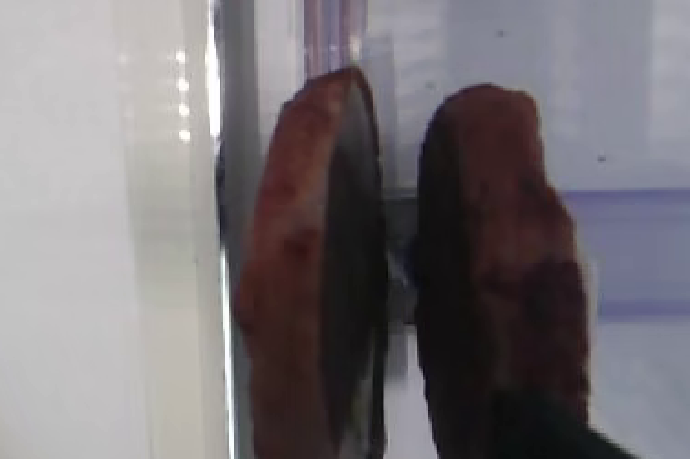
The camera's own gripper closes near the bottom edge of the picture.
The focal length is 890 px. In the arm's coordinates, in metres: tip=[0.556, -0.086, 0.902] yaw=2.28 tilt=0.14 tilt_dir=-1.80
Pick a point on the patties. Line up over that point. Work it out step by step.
Patties: at (312, 319)
Going straight down, the gripper lands at: (238, 382)
Error right in the picture ≈ 0.011 m
Error up in the picture ≈ 0.011 m
Picture right, in the arm's axes = (cos(yaw), sin(yaw)) = (cos(2.28), sin(2.28)) = (-0.651, 0.759)
Picture up, in the arm's axes = (-sin(yaw), cos(yaw)) = (-0.759, -0.651)
Move = error right × picture right + error up × picture up = 0.011 × (-0.651, 0.759) + 0.011 × (-0.759, -0.651) = (-0.016, 0.001) m
Goal = tip + move = (0.556, -0.086) + (-0.016, 0.001) = (0.540, -0.085) m
Distance to move = √((-0.016)² + 0.001²) = 0.016 m
Lined up before moving (within 0.02 m)? 0.016 < 0.02, so yes
